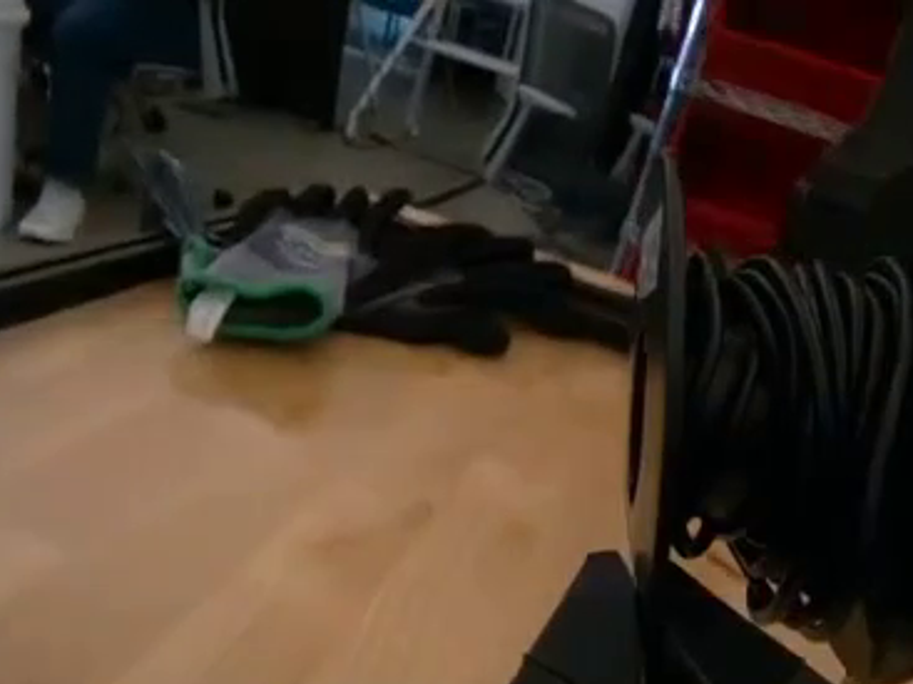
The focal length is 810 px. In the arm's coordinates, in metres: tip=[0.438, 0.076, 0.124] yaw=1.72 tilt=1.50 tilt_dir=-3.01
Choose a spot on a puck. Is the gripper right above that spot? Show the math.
Puck: pixel (817, 426)
Where the gripper would land: (646, 594)
Gap right in the image: about 0.012 m
Gap up in the image: about -0.001 m
Image right, in the arm's axes = (cos(yaw), sin(yaw)) = (cos(1.72), sin(1.72)) = (-0.149, 0.989)
Image up, in the arm's axes = (-sin(yaw), cos(yaw)) = (-0.989, -0.149)
Move = gap right * image right + gap up * image up = 0.012 * (-0.149, 0.989) + (-0.001) * (-0.989, -0.149) = (-0.001, 0.012) m
New position = tip + move = (0.438, 0.076) + (-0.001, 0.012) = (0.437, 0.088) m
Length of the move = sqrt((-0.001)^2 + 0.012^2) = 0.012 m
Lined up (within 0.02 m)? 0.012 < 0.02, so yes
